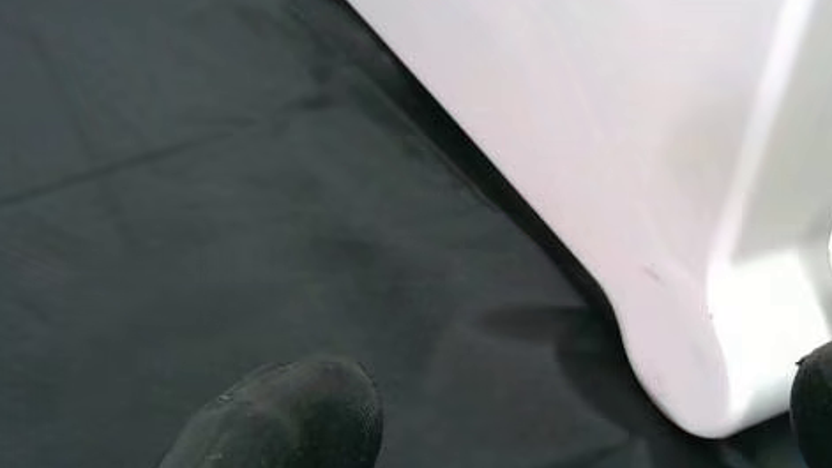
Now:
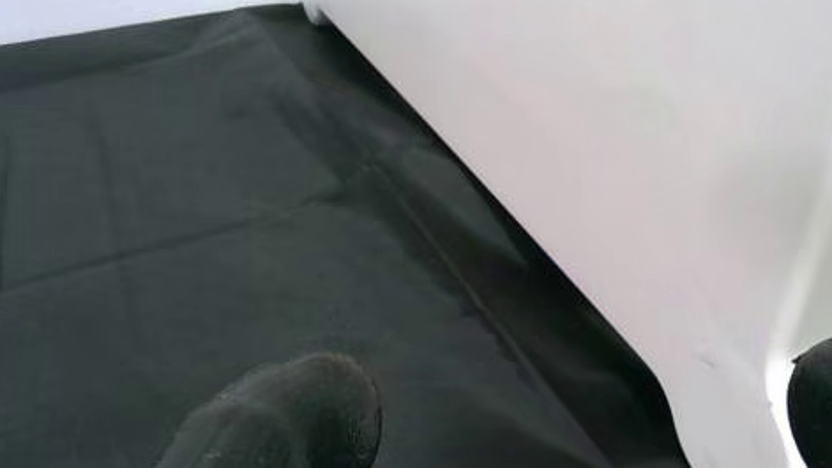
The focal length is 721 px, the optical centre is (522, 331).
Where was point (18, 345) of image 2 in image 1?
[7, 266]
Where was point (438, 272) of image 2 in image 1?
[436, 172]
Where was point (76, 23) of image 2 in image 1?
out of view
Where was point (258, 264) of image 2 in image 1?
[248, 172]
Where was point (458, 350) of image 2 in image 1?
[469, 245]
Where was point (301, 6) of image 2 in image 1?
out of view
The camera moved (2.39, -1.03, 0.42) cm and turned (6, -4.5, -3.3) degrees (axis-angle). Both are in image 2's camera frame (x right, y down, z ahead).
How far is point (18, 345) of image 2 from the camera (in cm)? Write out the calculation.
Match in image 1: (7, 266)
Lens distortion: small
Corrected for the turn = (7, 266) rotated by (-6, 4.5, 3.3) degrees = (93, 317)
Disparity in x = 93 - 18 = 75 px
Pixels from centre = 93 - 522 = -429 px
Depth = (focal length * move right - pixels from centre * move ahead) / disparity = (721 * 2.39 - (-429) * 0.42) / 75 = (1723.19 - (-180.18)) / 75 = 1903.37 / 75 = 25.4 cm
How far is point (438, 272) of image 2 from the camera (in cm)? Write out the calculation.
Match in image 1: (436, 172)
Lens distortion: small
Corrected for the turn = (436, 172) rotated by (-6, 4.5, 3.3) degrees = (501, 247)
Disparity in x = 501 - 438 = 63 px
Pixels from centre = 501 - 522 = -21 px
Depth = (focal length * move right - pixels from centre * move ahead) / disparity = (721 * 2.39 - (-21) * 0.42) / 63 = (1723.19 - (-8.82)) / 63 = 1732.01 / 63 = 27.5 cm
